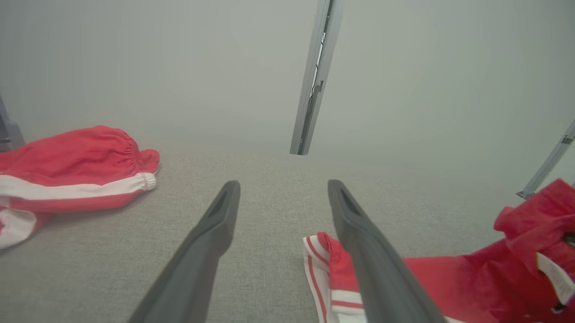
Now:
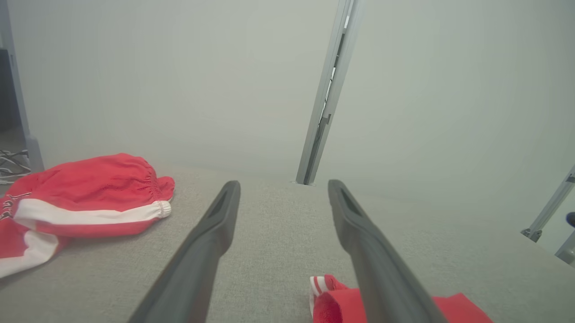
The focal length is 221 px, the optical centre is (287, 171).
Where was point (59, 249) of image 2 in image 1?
[39, 226]
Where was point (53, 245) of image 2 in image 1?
[31, 222]
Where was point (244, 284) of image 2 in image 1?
[235, 250]
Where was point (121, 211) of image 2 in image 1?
[102, 185]
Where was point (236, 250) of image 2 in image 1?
hidden
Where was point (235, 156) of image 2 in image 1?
[226, 130]
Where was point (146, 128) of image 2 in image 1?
[129, 106]
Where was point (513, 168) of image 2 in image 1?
[509, 131]
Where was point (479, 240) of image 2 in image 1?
[475, 201]
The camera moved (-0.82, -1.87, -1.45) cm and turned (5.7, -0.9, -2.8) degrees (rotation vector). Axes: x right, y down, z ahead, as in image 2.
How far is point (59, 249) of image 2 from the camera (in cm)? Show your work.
In image 1: (39, 226)
Lens distortion: too large to triangulate
Estimated depth ≈ 21.8 cm
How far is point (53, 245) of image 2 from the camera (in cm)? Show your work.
In image 1: (31, 222)
Lens distortion: too large to triangulate
Estimated depth ≈ 21.2 cm
